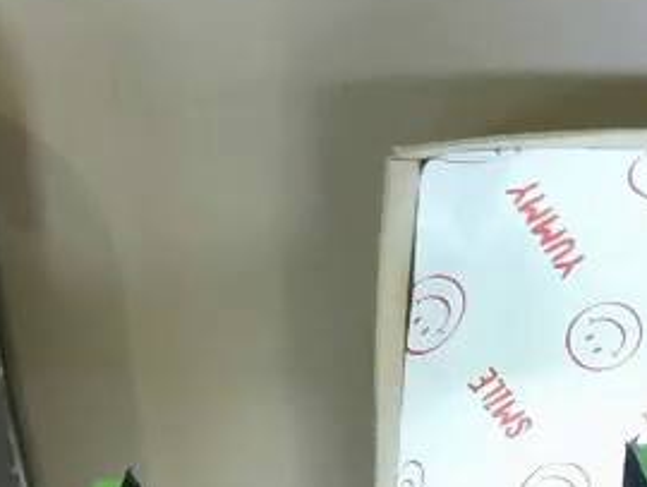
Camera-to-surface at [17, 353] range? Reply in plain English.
The distance from the camera to the surface at [17, 353] is 195 mm.

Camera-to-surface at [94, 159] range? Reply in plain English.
The distance from the camera to the surface at [94, 159] is 178 mm.

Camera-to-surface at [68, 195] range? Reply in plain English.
The distance from the camera to the surface at [68, 195] is 181 mm.

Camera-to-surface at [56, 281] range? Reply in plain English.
The distance from the camera to the surface at [56, 281] is 188 mm.

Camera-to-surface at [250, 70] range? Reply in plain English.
The distance from the camera to the surface at [250, 70] is 171 mm.

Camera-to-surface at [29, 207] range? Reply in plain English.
The distance from the camera to the surface at [29, 207] is 182 mm.

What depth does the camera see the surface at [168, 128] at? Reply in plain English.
The surface at [168, 128] sits 175 mm from the camera.

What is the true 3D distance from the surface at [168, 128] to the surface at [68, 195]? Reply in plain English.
The surface at [168, 128] and the surface at [68, 195] sit about 27 mm from each other.

